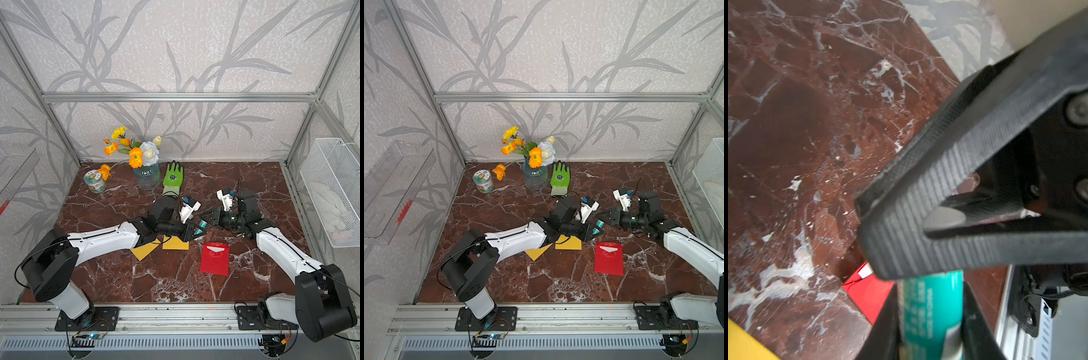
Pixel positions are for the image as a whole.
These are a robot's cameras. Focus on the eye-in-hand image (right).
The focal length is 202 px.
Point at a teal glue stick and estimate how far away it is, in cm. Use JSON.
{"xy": [930, 312], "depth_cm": 6.0}
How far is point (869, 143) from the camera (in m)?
0.27
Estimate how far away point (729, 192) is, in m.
0.17
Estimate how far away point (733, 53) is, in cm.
20.7
